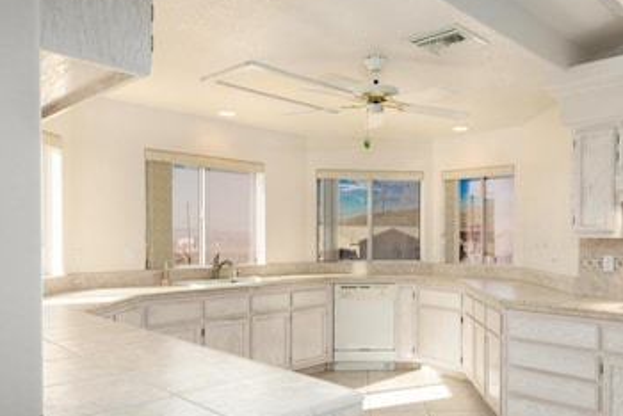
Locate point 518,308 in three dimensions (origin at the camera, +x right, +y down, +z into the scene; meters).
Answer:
(1.42, 0.68, 3.19)

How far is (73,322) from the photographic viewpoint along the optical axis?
2.40 metres

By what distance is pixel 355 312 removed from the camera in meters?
4.99

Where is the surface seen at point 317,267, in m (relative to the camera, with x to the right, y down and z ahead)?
(0.10, 0.68, 5.61)

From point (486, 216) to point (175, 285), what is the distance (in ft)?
10.3

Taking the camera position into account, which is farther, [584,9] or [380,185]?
[380,185]

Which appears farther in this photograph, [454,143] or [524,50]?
[454,143]

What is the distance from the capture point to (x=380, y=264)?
550 centimetres

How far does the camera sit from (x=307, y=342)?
15.9 ft

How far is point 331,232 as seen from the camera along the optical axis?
574cm

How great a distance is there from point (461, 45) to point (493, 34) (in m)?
0.22

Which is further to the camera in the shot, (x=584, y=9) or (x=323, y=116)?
(x=323, y=116)

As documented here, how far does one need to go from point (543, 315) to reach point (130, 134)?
142 inches

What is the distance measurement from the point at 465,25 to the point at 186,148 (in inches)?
119

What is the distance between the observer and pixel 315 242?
5.70 meters

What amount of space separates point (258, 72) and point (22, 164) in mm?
2469

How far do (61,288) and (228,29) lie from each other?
2344 mm

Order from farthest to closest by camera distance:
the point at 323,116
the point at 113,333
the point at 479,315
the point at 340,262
the point at 340,262 → the point at 323,116 → the point at 479,315 → the point at 113,333

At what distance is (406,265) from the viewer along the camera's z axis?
5413 millimetres

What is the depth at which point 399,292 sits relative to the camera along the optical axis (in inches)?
196

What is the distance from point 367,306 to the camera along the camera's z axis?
196 inches

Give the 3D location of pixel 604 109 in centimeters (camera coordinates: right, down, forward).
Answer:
(197, -66, 315)

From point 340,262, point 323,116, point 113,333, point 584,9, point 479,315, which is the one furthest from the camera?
point 340,262
